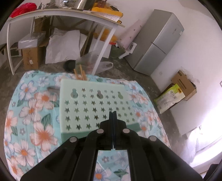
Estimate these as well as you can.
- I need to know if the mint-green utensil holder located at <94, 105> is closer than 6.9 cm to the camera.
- No
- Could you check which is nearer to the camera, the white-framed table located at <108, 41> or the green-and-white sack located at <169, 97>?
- The white-framed table is closer.
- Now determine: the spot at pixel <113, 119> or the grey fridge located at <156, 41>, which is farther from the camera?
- The grey fridge located at <156, 41>, by depth.
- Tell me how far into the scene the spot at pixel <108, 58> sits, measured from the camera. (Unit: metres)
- Roughly 1.591 m.
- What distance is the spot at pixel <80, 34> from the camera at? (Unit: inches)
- It's roughly 35.7 in from the lens.
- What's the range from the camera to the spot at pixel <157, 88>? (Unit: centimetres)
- Roughly 183.1 cm.
